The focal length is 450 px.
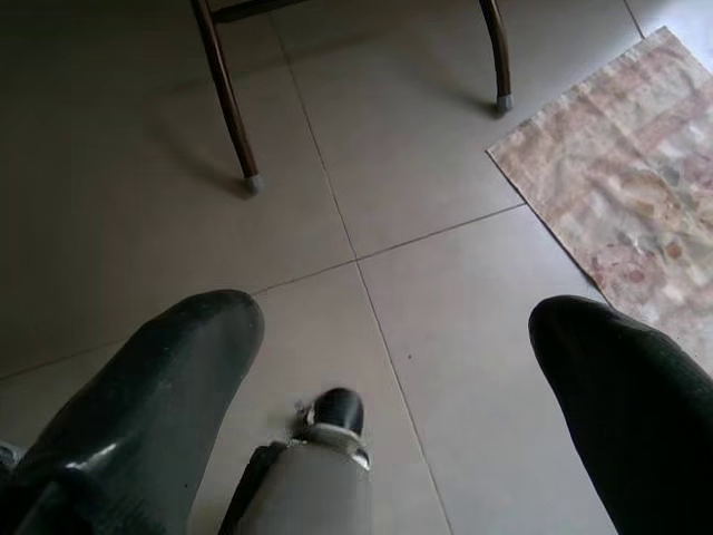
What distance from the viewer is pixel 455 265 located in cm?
69.9

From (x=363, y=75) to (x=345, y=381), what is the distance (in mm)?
512

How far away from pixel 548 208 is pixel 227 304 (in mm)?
721

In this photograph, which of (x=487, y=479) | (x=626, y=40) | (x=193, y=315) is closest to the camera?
(x=193, y=315)

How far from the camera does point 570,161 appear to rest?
735 millimetres

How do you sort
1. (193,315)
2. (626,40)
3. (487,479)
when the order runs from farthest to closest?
(626,40) > (487,479) > (193,315)

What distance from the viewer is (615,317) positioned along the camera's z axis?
0.261 ft

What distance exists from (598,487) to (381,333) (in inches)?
23.60

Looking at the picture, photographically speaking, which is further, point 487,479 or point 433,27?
point 433,27

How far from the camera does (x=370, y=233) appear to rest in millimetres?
706

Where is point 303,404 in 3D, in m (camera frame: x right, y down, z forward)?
(-0.079, 0.204, 0.655)

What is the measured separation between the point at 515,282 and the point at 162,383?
2.264 ft

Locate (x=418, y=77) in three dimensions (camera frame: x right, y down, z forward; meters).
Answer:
(0.103, -0.319, 0.768)

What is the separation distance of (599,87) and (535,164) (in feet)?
0.61

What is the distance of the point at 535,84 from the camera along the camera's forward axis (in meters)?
0.76

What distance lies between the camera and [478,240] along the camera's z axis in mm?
707

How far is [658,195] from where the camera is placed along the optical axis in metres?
0.73

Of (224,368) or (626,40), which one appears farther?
(626,40)

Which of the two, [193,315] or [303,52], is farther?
[303,52]

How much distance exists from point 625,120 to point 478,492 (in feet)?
2.10

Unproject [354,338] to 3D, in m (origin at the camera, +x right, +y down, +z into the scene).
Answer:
(-0.005, 0.111, 0.676)

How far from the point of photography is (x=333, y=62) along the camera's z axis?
0.78m

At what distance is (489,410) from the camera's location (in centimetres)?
66.0
